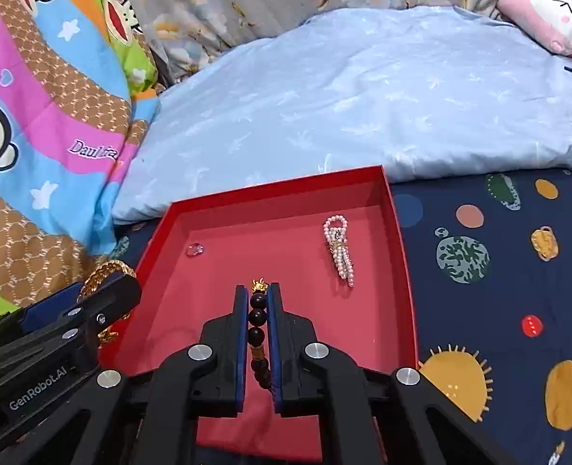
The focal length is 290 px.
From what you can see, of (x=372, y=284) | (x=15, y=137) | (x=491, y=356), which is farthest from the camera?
(x=15, y=137)

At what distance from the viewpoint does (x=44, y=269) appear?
32.3 centimetres

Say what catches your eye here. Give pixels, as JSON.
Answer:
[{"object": "black bead bracelet", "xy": [257, 333]}, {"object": "planet-print bedspread", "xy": [508, 293]}]

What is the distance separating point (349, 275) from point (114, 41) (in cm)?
92.8

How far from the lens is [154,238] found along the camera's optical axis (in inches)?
11.70

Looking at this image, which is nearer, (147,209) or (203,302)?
(203,302)

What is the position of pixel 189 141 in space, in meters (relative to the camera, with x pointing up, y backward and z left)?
(0.158, -0.474, 0.165)

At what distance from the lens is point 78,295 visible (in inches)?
6.39

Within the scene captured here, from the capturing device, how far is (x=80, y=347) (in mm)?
81

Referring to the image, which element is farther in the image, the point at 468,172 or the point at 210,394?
the point at 468,172

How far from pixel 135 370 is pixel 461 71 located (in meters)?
0.672

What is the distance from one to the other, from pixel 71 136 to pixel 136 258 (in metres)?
0.346

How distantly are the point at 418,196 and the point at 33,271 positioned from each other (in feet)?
1.721

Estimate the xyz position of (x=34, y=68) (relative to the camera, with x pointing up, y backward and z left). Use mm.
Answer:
(365, -393, 547)

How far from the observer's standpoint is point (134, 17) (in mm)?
672

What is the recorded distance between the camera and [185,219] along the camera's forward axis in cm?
34.6

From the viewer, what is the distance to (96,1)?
0.534 metres

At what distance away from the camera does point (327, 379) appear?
0.070 m
